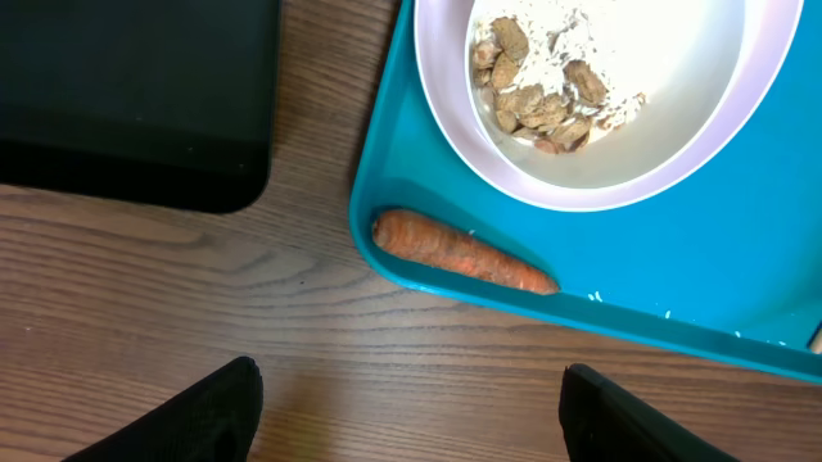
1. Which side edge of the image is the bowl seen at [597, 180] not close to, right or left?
left
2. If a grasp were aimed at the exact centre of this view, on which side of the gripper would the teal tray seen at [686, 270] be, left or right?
right
